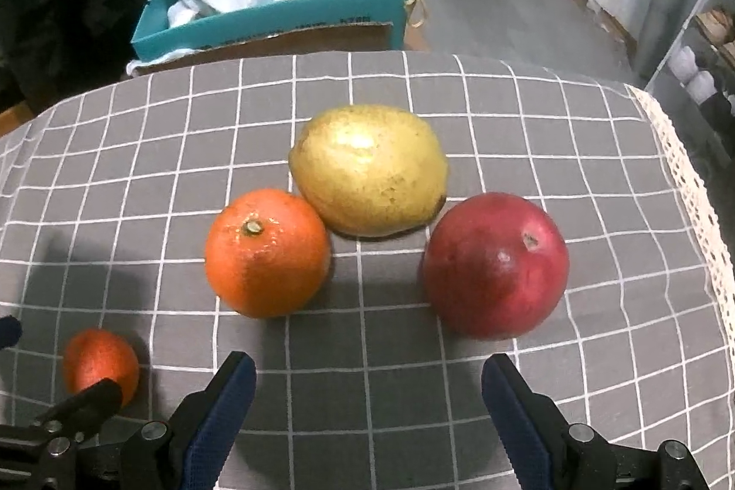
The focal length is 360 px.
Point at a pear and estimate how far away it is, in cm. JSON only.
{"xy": [368, 170], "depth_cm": 15.4}
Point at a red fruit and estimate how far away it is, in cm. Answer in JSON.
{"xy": [494, 265], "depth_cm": 13.9}
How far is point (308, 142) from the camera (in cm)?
15.6
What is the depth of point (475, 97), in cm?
22.8
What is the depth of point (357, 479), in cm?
15.3
